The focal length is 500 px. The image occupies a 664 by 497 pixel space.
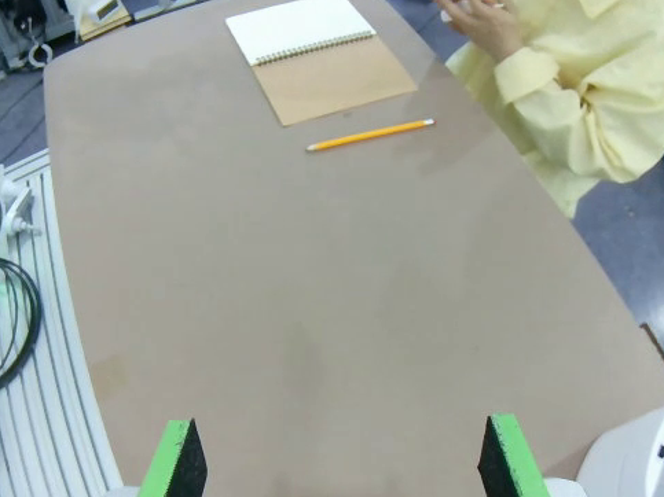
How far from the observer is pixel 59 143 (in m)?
0.637

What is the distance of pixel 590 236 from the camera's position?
1681 mm

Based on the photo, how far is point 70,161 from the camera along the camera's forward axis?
62.0 centimetres

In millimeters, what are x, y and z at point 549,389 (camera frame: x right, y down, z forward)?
(231, 147, 480)

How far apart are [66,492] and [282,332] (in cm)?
37.2

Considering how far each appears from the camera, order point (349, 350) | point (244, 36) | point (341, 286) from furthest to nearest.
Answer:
point (244, 36) > point (341, 286) > point (349, 350)

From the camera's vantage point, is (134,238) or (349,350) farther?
(134,238)

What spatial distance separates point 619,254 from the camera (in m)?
1.648

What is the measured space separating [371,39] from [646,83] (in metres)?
0.421

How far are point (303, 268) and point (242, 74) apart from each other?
335 mm

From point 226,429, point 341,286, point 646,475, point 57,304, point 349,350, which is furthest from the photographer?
point 57,304

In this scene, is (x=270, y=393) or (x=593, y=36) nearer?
(x=270, y=393)

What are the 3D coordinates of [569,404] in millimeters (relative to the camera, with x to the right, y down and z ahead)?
(254, 163, 472)

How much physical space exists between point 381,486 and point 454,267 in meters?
0.253

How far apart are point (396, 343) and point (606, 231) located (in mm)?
1552

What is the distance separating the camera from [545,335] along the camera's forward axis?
20.10 inches

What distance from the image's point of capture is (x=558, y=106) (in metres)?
0.589

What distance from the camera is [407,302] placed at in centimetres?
52.7

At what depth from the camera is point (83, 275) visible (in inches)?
21.01

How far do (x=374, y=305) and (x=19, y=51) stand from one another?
94.14 inches

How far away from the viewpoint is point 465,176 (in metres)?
0.615

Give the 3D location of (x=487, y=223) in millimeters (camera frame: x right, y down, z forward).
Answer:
(186, -32, 582)

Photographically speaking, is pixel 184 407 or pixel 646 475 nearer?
pixel 646 475
